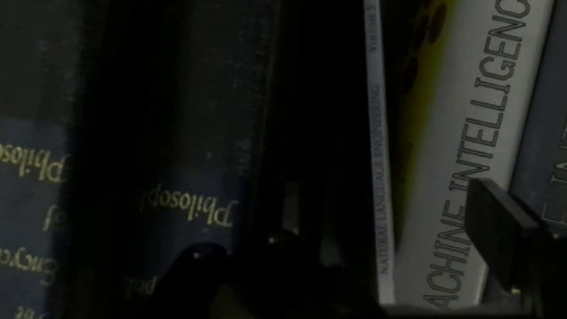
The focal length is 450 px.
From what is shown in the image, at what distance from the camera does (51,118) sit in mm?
122

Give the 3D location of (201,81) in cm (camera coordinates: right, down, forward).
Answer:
(-2.3, -2.2, 12.9)

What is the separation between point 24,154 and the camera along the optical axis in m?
0.124

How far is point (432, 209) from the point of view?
0.642ft

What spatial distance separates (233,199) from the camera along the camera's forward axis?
127 mm

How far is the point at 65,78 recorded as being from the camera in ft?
0.397

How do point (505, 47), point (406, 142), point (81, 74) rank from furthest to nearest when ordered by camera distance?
point (406, 142) → point (505, 47) → point (81, 74)

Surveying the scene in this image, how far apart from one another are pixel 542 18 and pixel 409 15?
91 mm

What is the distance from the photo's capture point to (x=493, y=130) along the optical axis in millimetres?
188

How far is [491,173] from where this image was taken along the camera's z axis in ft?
0.620

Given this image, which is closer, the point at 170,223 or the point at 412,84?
the point at 170,223

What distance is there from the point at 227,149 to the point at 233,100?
0.014m

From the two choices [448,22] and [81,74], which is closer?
[81,74]

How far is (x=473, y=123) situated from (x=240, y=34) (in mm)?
114

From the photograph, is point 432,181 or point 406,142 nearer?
point 432,181

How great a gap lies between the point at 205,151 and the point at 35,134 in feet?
0.146

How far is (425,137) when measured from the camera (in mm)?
197

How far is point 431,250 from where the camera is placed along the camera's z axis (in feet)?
0.647

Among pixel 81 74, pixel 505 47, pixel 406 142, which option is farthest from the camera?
pixel 406 142

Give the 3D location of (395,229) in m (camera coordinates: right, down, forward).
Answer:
(0.050, 0.032, 0.202)

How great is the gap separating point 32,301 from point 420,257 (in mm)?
147

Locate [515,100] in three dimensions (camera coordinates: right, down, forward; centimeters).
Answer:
(9.8, -2.5, 18.7)
